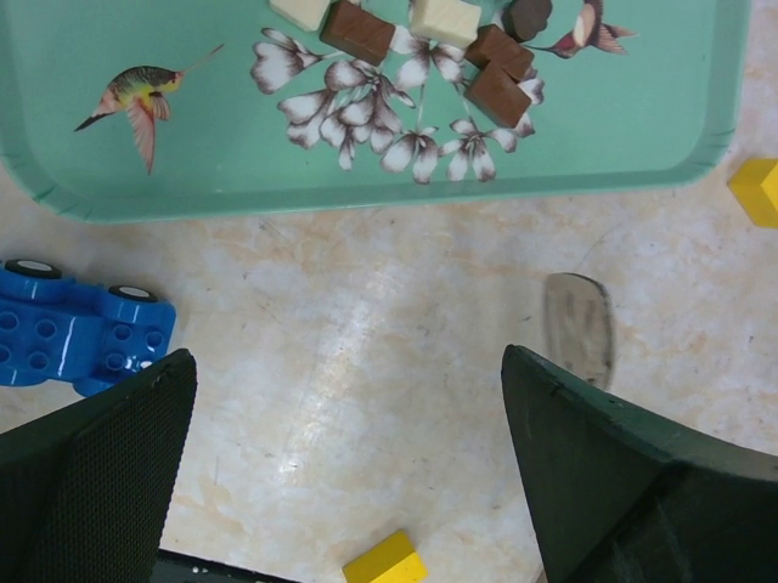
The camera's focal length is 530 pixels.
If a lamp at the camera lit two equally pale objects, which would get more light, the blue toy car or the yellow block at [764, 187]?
the blue toy car

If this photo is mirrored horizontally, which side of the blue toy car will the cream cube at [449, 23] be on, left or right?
left

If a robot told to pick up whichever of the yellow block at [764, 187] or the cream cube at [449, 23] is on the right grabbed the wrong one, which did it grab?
the cream cube

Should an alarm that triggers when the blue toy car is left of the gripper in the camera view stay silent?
no

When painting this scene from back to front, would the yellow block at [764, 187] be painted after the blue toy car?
no

